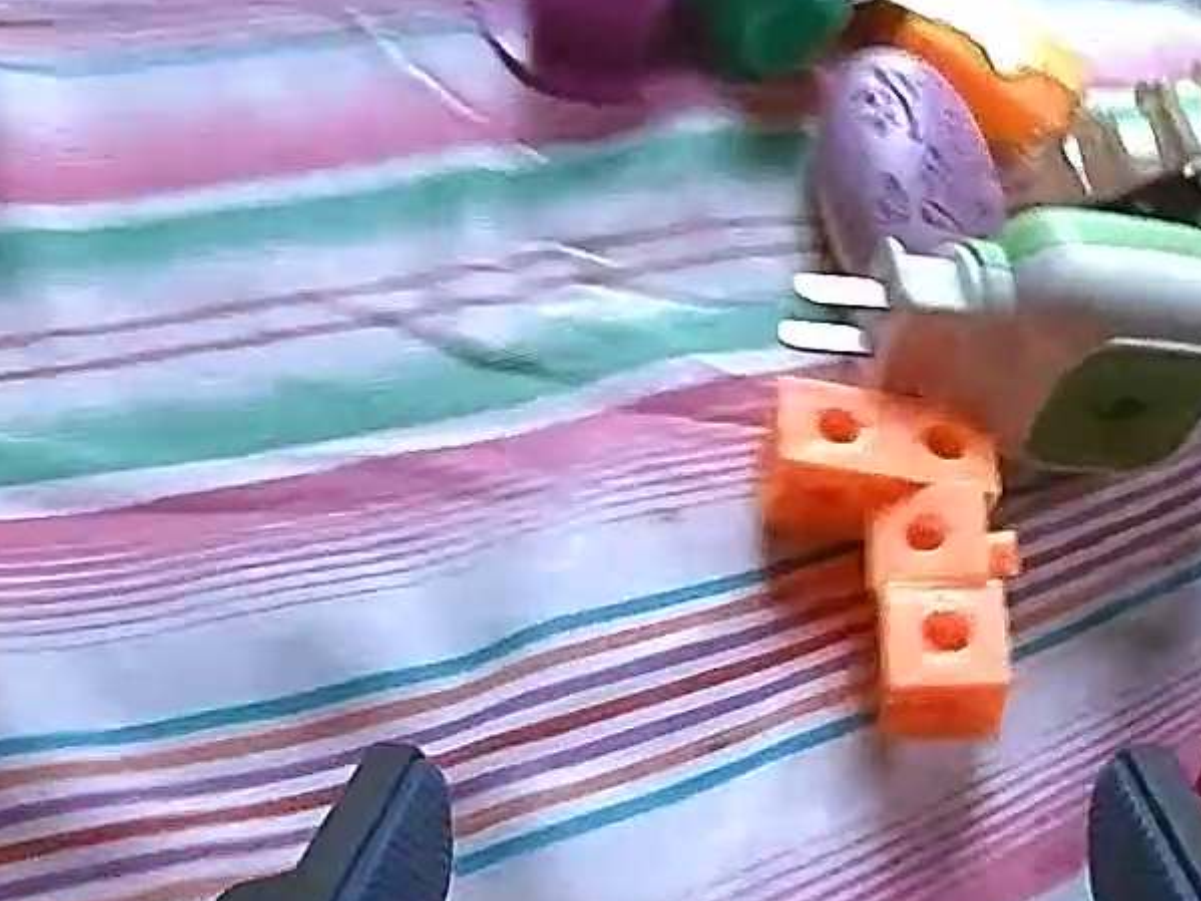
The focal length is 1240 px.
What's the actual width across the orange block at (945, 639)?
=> That'd be about 0.8 in.
